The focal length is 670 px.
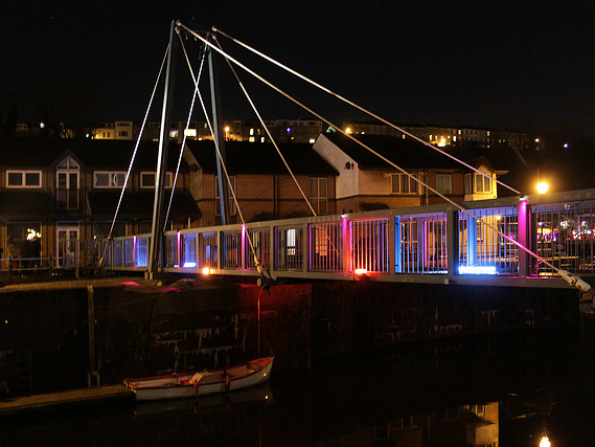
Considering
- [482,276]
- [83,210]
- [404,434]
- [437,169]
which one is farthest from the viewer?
[437,169]

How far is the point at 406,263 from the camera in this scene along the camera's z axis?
15.3m

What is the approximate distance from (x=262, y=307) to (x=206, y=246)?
3.38 meters

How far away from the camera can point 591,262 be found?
11160 mm

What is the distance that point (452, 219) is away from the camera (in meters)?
13.7

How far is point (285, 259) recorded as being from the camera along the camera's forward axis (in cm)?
1883

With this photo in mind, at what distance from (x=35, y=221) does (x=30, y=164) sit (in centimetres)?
390

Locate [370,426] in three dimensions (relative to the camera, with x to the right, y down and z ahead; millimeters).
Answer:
(2263, 6272, 20748)

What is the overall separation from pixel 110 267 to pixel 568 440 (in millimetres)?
23688

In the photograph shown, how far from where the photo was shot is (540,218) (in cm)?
1214

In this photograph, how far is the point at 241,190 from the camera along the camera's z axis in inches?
1883

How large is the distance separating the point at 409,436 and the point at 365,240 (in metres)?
7.32

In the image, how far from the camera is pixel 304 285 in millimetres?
26453

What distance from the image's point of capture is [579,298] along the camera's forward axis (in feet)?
138

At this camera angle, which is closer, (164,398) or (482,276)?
(482,276)

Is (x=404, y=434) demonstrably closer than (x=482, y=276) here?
No

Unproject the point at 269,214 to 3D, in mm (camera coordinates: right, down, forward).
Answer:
(-2012, -670, 47814)

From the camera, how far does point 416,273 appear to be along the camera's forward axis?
1443 centimetres

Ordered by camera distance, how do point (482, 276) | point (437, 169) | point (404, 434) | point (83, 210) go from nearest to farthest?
point (482, 276) → point (404, 434) → point (83, 210) → point (437, 169)

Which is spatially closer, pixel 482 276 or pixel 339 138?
pixel 482 276

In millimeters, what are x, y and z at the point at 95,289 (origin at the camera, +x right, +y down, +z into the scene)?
(-6484, 2117, 21567)

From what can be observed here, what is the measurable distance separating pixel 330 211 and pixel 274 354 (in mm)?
26396

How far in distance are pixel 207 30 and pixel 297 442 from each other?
13.8 metres
